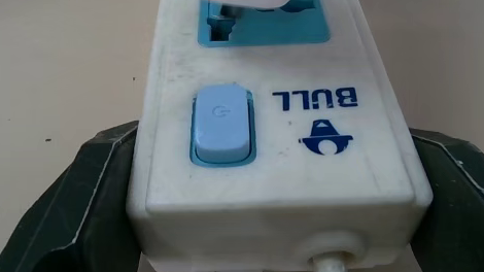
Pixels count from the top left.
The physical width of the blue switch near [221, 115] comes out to 1.1 centimeters.
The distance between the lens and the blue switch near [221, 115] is 7.9 centimeters.
